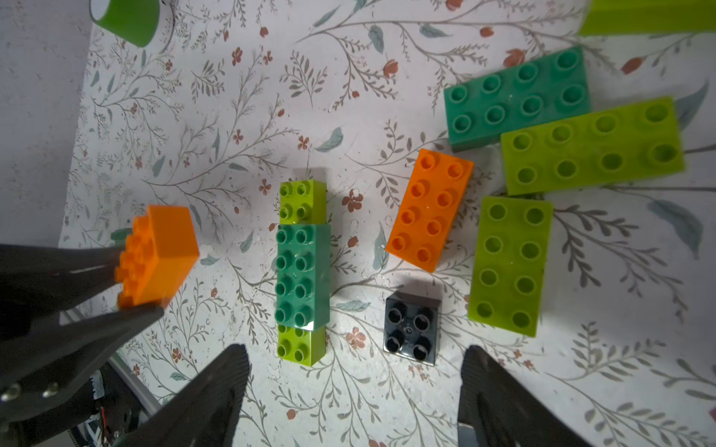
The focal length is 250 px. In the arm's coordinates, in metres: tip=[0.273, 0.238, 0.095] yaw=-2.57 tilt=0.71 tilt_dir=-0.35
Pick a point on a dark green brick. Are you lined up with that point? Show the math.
Dark green brick: at (302, 270)
Going straight down, the gripper lands at: (404, 317)
Error right in the image ≈ -0.059 m
Error up in the image ≈ 0.025 m
Image right, in the arm's axes = (cos(yaw), sin(yaw)) = (cos(-2.57), sin(-2.57)) = (-0.841, -0.541)
Image up, in the arm's axes = (-sin(yaw), cos(yaw)) = (0.541, -0.841)
Move = error right · image right + error up · image up = -0.059 · (-0.841, -0.541) + 0.025 · (0.541, -0.841) = (0.063, 0.011) m
Target = tip + move = (0.273, 0.238) + (0.063, 0.011) = (0.336, 0.249) m
Length of the move = √(0.063² + 0.011²) = 0.064 m
Lined up (within 0.02 m)? 0.064 ≥ 0.02, so no
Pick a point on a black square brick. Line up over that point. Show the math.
Black square brick: at (411, 334)
Going straight down, the gripper lands at: (404, 317)
Error right in the image ≈ 0.003 m
Error up in the image ≈ -0.009 m
Image right, in the arm's axes = (cos(yaw), sin(yaw)) = (cos(-2.57), sin(-2.57)) = (-0.841, -0.541)
Image up, in the arm's axes = (-sin(yaw), cos(yaw)) = (0.541, -0.841)
Move = error right · image right + error up · image up = 0.003 · (-0.841, -0.541) + (-0.009) · (0.541, -0.841) = (-0.007, 0.006) m
Target = tip + move = (0.273, 0.238) + (-0.007, 0.006) = (0.266, 0.244) m
Length of the move = √((-0.007)² + 0.006²) = 0.009 m
Lined up before moving (within 0.02 m)? 0.009 < 0.02, so yes
